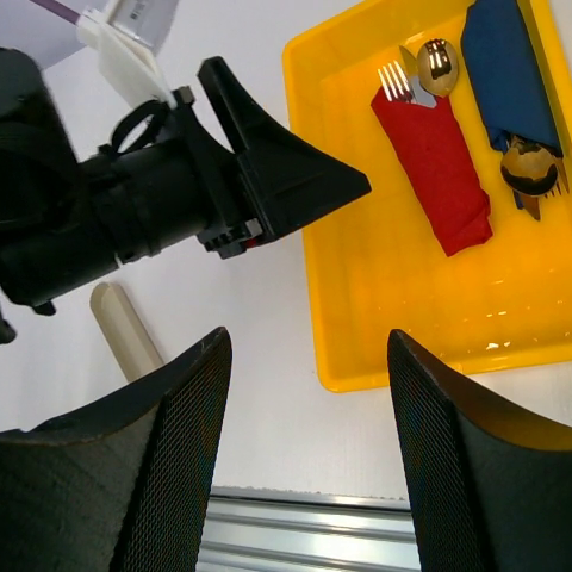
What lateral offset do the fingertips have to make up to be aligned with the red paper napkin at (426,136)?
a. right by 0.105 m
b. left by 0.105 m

a

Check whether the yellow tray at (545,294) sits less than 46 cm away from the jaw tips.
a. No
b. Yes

b

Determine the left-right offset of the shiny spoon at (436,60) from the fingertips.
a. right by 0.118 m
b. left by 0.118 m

a

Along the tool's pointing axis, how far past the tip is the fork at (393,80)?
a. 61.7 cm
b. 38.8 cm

b

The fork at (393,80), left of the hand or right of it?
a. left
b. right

b

